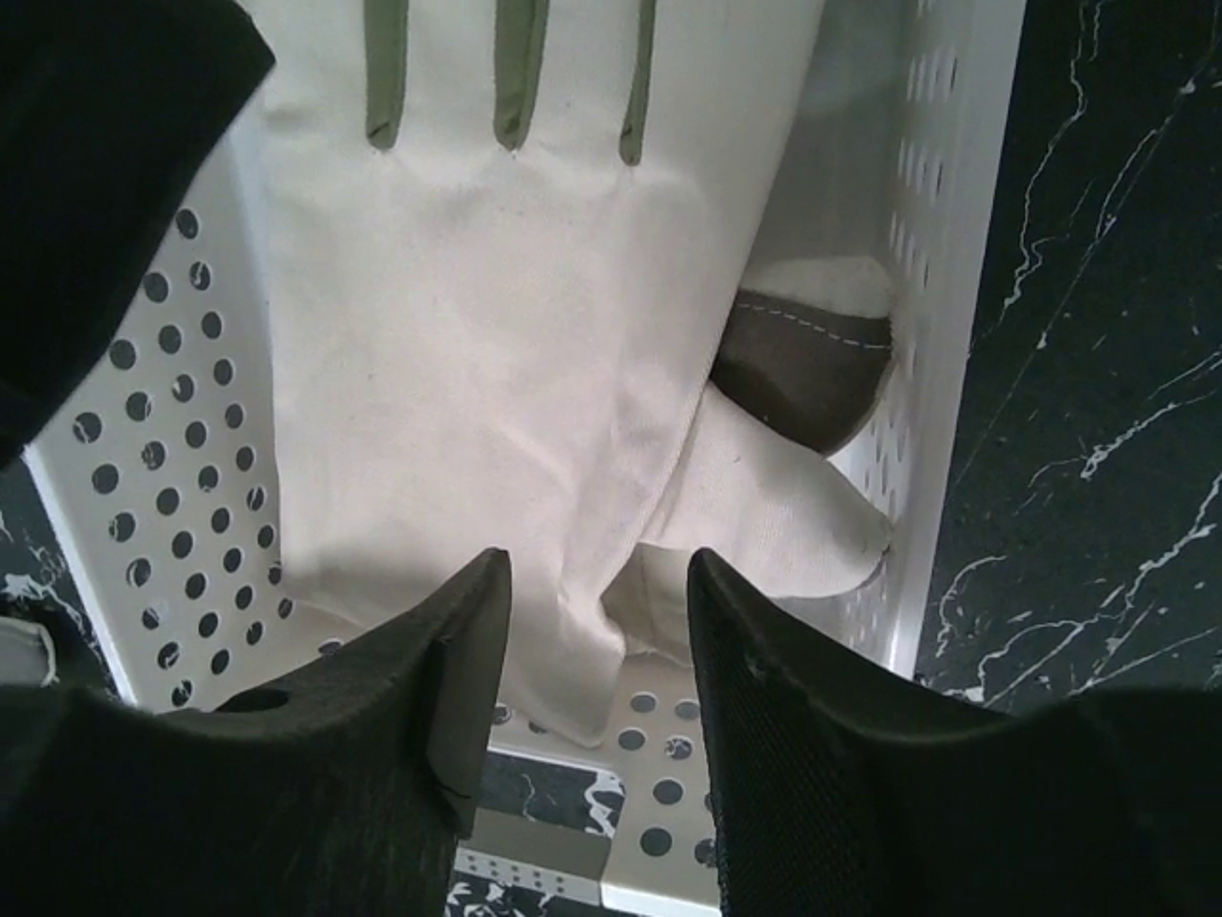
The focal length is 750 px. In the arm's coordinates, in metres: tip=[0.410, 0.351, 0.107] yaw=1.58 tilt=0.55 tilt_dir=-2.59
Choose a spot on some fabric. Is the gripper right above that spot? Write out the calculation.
Fabric: pixel (499, 319)
Spot straight below the gripper: (658, 474)
Offset right in the image ≈ -0.049 m
Offset up in the image ≈ 0.034 m
Image right, in the arm's axes = (cos(yaw), sin(yaw)) = (cos(1.58), sin(1.58)) = (-0.009, 1.000)
Image up, in the arm's axes = (-sin(yaw), cos(yaw)) = (-1.000, -0.009)
Move = offset right × image right + offset up × image up = -0.049 × (-0.009, 1.000) + 0.034 × (-1.000, -0.009) = (-0.034, -0.049) m
Goal = tip + move = (0.410, 0.351) + (-0.034, -0.049) = (0.376, 0.302) m
Length of the move = √((-0.034)² + (-0.049)²) = 0.060 m
Lined up (within 0.02 m)? 0.060 ≥ 0.02, so no
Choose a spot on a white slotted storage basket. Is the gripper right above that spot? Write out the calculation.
White slotted storage basket: pixel (155, 467)
Spot straight below the gripper: (658, 474)
Offset right in the image ≈ -0.143 m
Offset up in the image ≈ -0.007 m
Image right, in the arm's axes = (cos(yaw), sin(yaw)) = (cos(1.58), sin(1.58)) = (-0.009, 1.000)
Image up, in the arm's axes = (-sin(yaw), cos(yaw)) = (-1.000, -0.009)
Move = offset right × image right + offset up × image up = -0.143 × (-0.009, 1.000) + (-0.007) × (-1.000, -0.009) = (0.008, -0.143) m
Goal = tip + move = (0.410, 0.351) + (0.008, -0.143) = (0.418, 0.208) m
Length of the move = √(0.008² + (-0.143)²) = 0.143 m
Lined up (within 0.02 m)? 0.143 ≥ 0.02, so no
